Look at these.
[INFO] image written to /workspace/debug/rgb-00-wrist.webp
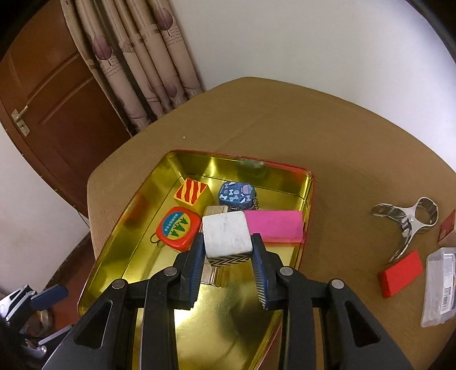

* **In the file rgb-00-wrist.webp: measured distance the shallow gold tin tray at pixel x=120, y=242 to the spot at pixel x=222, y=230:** 14 cm.
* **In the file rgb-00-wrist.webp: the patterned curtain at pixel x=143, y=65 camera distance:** 55 cm.
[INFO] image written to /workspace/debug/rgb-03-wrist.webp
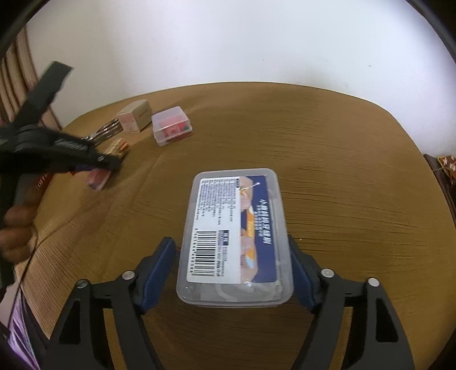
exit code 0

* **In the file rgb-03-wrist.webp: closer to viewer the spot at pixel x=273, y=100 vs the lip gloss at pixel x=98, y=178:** The lip gloss at pixel x=98, y=178.
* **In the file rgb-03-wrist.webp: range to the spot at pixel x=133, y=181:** 18 cm.
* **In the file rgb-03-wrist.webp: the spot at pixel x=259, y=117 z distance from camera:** 23 cm.
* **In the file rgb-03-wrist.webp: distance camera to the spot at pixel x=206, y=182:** 14 cm.
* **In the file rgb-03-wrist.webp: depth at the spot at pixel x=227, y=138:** 21 cm.
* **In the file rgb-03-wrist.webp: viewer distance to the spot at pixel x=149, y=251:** 13 cm.
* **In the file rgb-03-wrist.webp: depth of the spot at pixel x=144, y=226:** 15 cm.
